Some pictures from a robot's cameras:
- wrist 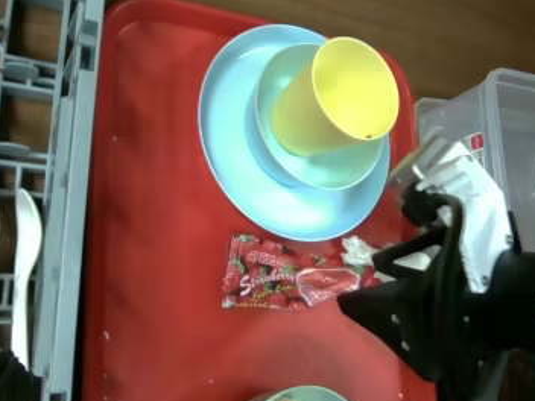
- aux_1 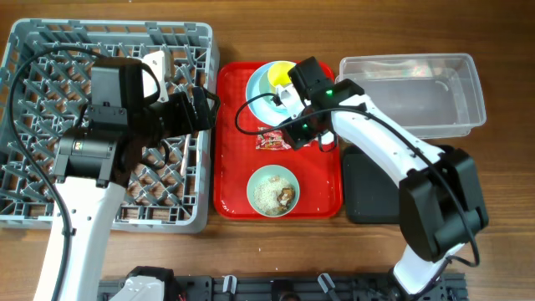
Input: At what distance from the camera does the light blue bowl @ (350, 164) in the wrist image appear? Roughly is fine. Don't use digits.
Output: forty centimetres
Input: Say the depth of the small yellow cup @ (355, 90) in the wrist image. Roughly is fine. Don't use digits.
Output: thirty-five centimetres
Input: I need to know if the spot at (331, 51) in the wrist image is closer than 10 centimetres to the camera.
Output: no
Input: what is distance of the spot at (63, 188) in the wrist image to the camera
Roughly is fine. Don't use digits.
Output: twenty-six centimetres
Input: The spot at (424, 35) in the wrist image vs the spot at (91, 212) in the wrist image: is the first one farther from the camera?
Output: yes
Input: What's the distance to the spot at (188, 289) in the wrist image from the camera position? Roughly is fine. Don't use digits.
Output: thirty-six centimetres
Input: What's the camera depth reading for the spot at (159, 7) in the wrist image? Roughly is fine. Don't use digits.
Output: thirty-eight centimetres
